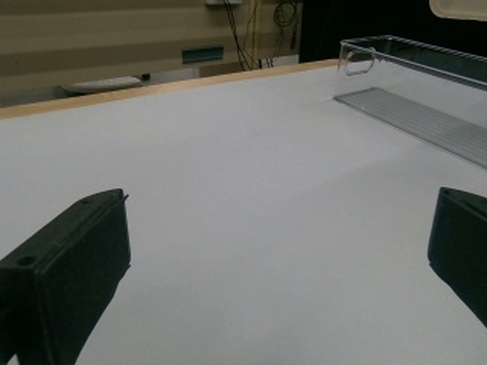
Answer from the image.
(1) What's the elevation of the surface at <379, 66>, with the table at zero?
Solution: ~4.7 centimeters
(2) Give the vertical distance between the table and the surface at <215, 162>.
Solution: ~0.0 centimeters
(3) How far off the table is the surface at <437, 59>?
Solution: ~6.1 centimeters
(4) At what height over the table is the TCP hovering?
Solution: ~8.5 centimeters
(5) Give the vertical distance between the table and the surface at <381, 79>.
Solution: ~3.1 centimeters
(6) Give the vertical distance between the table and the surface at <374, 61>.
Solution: ~5.3 centimeters
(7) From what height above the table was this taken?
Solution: ~15.5 centimeters
